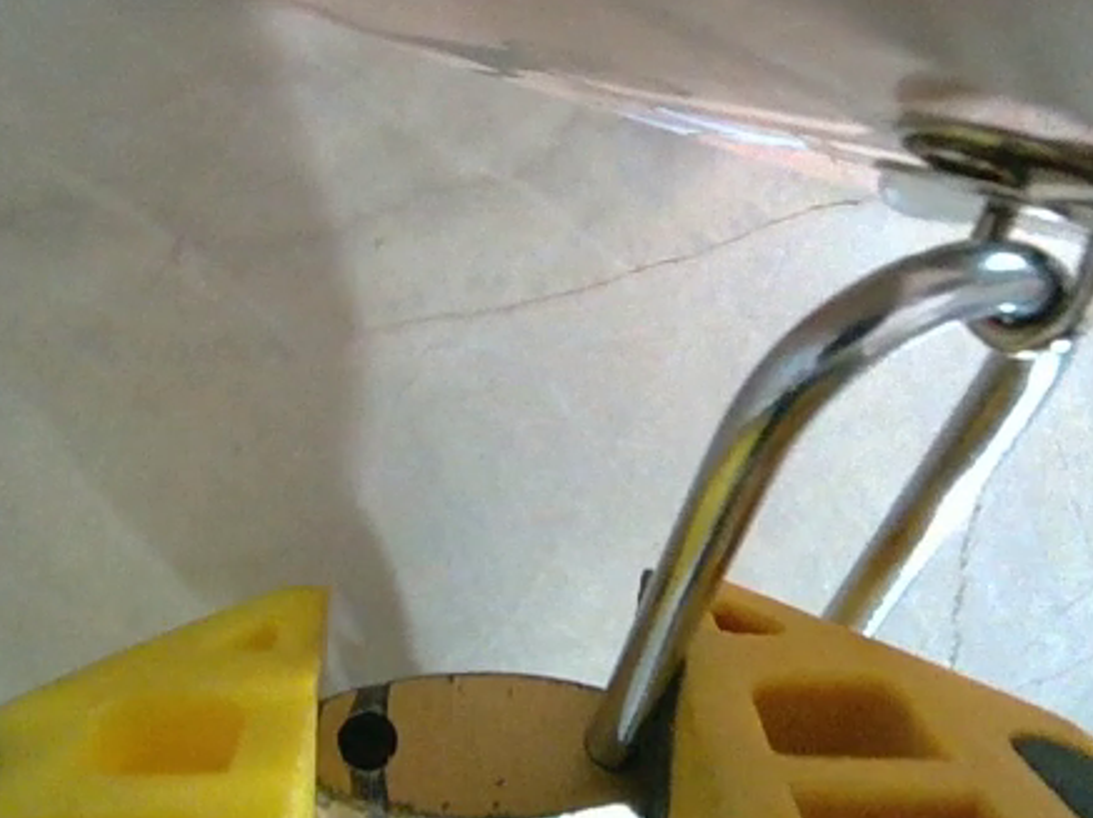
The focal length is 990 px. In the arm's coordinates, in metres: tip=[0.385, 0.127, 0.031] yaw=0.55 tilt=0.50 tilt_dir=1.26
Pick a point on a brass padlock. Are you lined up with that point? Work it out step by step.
Brass padlock: pixel (488, 766)
Spot straight below the gripper: (491, 639)
Error right in the picture ≈ -0.006 m
Error up in the picture ≈ -0.002 m
Picture right, in the arm's axes = (cos(yaw), sin(yaw)) = (cos(0.55), sin(0.55)) = (0.853, 0.523)
Picture up, in the arm's axes = (-sin(yaw), cos(yaw)) = (-0.523, 0.853)
Move = error right × picture right + error up × picture up = -0.006 × (0.853, 0.523) + (-0.002) × (-0.523, 0.853) = (-0.004, -0.005) m
New position = tip + move = (0.385, 0.127) + (-0.004, -0.005) = (0.381, 0.122) m
Length of the move = √((-0.004)² + (-0.005)²) = 0.006 m
Lined up (within 0.02 m)? 0.006 < 0.02, so yes
